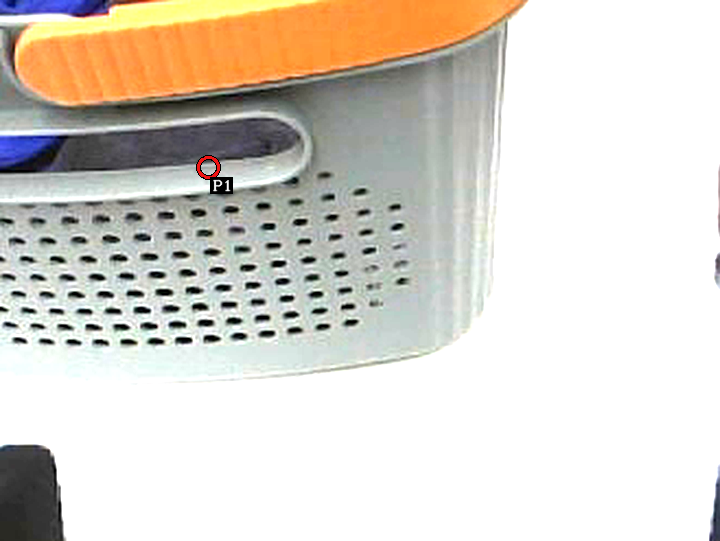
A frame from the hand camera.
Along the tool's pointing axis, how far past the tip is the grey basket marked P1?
Something like 209 mm.
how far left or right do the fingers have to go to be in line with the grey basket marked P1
Roughly 48 mm left.
